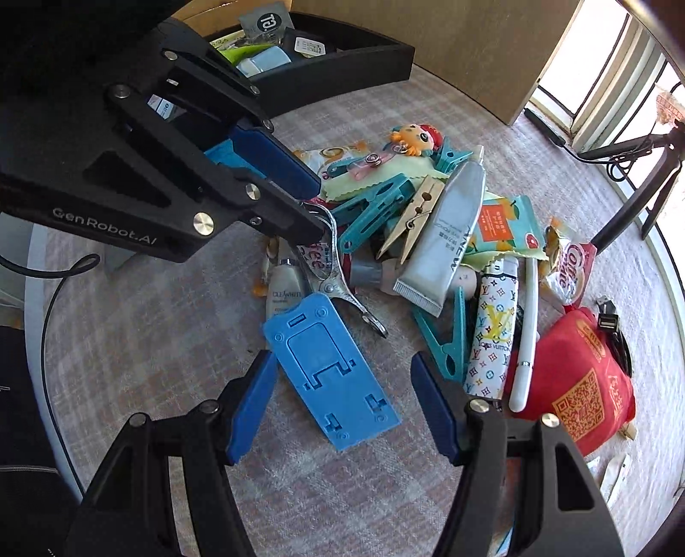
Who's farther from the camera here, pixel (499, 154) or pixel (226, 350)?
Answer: pixel (499, 154)
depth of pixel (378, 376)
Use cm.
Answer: 13.6
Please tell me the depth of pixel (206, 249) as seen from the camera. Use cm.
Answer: 16.1
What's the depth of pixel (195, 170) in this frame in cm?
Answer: 6.3
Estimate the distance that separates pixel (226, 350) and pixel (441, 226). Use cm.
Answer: 13.8
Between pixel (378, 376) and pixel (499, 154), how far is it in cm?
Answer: 22.8
